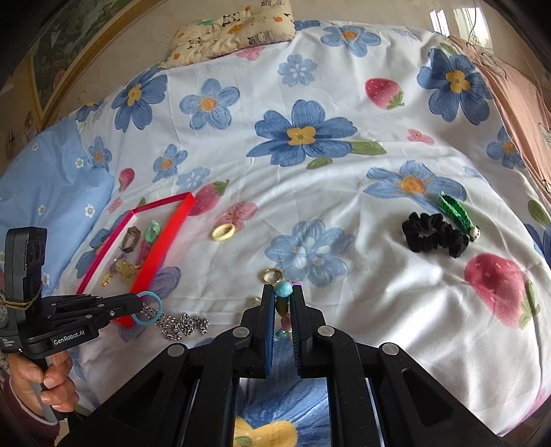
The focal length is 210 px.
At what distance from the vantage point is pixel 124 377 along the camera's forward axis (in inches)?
6.27

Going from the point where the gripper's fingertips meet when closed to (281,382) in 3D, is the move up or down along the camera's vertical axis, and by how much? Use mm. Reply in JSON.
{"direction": "down", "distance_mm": 80}

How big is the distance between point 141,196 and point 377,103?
765 mm

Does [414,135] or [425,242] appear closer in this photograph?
[425,242]

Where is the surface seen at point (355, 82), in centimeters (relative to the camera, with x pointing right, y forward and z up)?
(21.2, 45.0, 42.9)

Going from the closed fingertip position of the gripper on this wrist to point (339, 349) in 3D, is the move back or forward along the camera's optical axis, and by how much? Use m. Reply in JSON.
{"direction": "back", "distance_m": 0.066}

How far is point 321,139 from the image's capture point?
48.3 cm

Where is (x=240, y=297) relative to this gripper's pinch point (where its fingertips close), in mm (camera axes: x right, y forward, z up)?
(-45, 98, -32)

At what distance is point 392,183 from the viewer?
1.002ft

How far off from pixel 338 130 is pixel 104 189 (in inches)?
34.08

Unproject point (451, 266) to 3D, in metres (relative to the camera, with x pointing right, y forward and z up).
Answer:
(0.189, 0.175, -0.034)

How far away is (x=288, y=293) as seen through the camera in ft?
0.359

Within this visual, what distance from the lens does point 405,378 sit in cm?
4.9

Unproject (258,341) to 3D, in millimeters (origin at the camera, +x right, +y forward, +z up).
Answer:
(-8, 71, -39)

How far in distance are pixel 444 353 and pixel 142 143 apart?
2.865ft

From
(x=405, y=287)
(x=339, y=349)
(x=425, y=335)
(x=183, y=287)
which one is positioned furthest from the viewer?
(x=183, y=287)

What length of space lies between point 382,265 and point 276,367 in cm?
14.7

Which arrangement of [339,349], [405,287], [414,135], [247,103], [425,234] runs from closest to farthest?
[339,349] < [405,287] < [425,234] < [414,135] < [247,103]

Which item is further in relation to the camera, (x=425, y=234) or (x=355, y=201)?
(x=355, y=201)

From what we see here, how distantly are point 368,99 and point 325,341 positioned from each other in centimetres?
62.2

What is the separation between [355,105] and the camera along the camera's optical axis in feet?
1.587

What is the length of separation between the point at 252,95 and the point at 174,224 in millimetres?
429

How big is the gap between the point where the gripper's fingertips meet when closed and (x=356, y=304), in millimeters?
96

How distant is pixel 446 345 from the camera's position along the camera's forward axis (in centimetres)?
11.7

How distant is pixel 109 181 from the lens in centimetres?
64.1

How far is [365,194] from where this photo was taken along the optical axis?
0.932 ft

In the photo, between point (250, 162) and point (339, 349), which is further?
point (250, 162)
